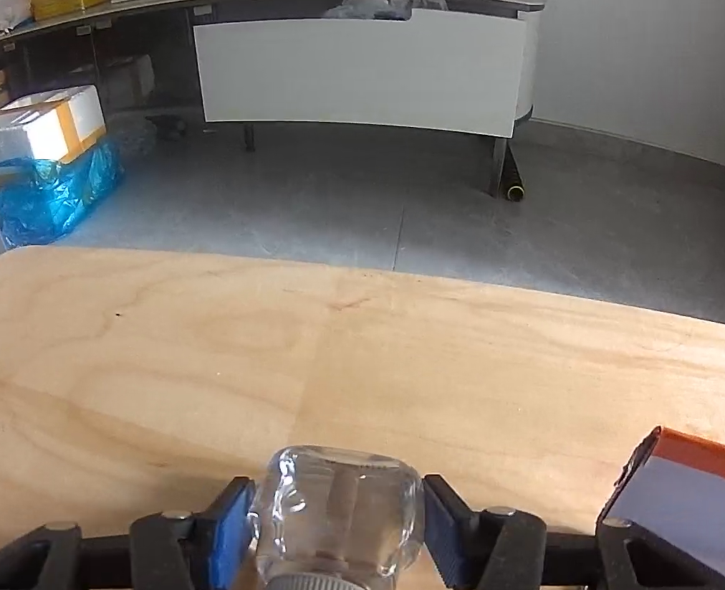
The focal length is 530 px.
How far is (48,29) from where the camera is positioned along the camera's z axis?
98.8 cm

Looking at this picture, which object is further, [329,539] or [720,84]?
[720,84]

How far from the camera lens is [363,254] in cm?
95.0

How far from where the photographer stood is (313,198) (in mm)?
1108

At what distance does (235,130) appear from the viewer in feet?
4.63

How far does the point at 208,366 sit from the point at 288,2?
95.3 centimetres

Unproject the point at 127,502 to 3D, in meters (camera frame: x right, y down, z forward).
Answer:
(-0.076, 0.066, 0.152)

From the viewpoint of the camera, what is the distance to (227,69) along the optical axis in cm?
92.0

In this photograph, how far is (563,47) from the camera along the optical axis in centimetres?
119.3

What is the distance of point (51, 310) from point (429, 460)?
0.19 meters

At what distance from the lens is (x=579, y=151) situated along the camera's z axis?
1367 mm

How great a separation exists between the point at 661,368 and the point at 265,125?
1.40 m

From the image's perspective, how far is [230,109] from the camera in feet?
3.22

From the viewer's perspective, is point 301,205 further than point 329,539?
Yes

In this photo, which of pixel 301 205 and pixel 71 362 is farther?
pixel 301 205

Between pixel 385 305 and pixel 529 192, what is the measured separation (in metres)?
1.03

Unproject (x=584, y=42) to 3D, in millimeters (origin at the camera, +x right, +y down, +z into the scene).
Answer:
(564, -656, 1170)

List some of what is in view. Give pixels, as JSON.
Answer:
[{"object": "clear bottle", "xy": [338, 525]}]
